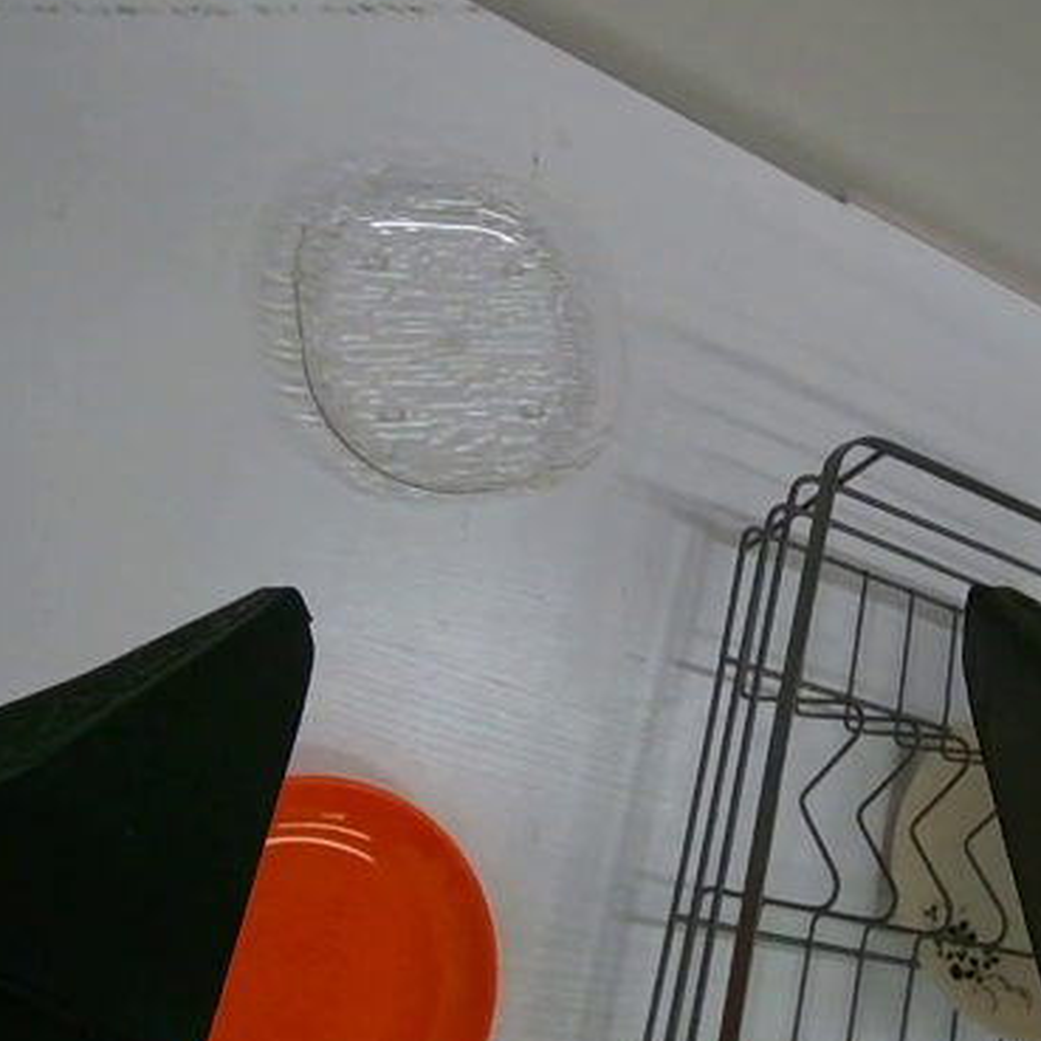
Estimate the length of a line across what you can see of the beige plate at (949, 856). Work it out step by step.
Actual span: about 12.5 cm
Opposite edges: (919, 763), (988, 1028)
Apparent span = sqrt((988 - 919)^2 + (1028 - 763)^2) = 274 px
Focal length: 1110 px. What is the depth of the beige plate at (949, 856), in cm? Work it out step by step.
Depth = focal length * actual span / apparent span = 1110 * 12.5 / 274 = 50.6 cm
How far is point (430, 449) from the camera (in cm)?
46.1
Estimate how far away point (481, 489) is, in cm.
46.9
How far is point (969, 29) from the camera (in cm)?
49.1
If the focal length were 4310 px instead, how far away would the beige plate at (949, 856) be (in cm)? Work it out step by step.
Depth = focal length * actual span / apparent span = 4310 * 12.5 / 274 = 196.6 cm
